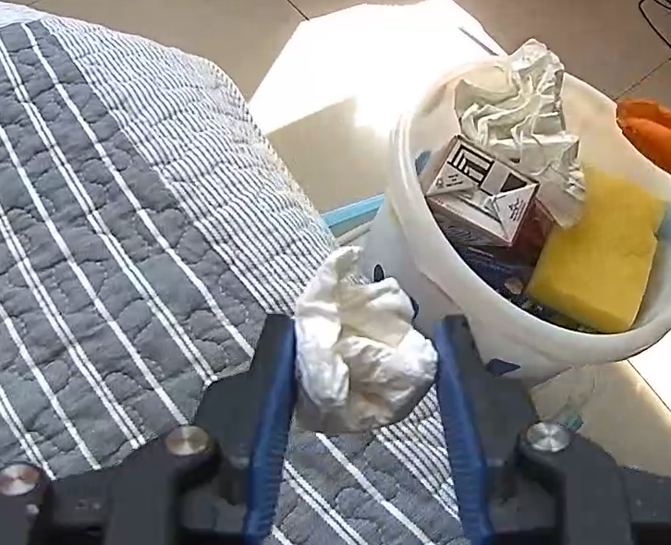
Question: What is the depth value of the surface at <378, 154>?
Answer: Its depth is about 626 millimetres.

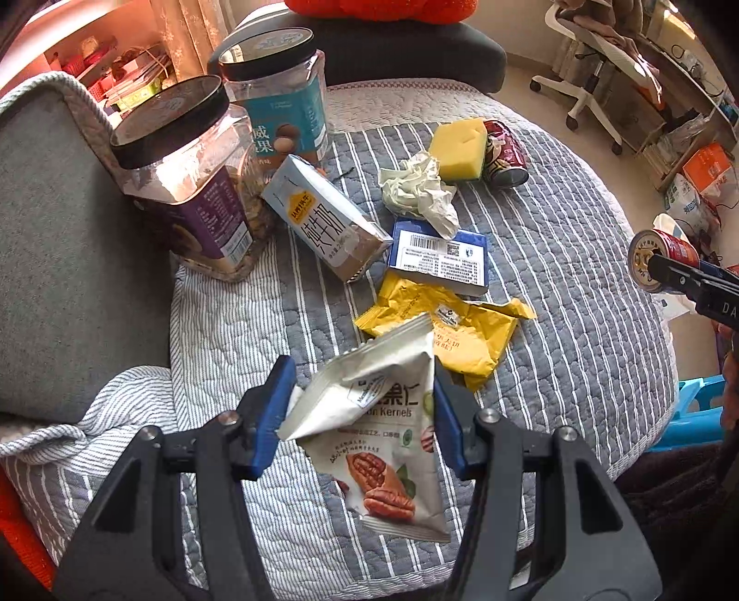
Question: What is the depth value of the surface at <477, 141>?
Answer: Its depth is about 246 millimetres.

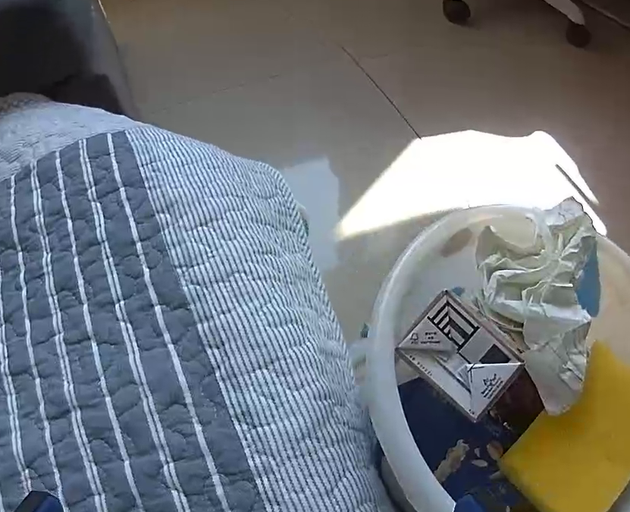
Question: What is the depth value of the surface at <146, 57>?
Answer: Its depth is about 839 millimetres.

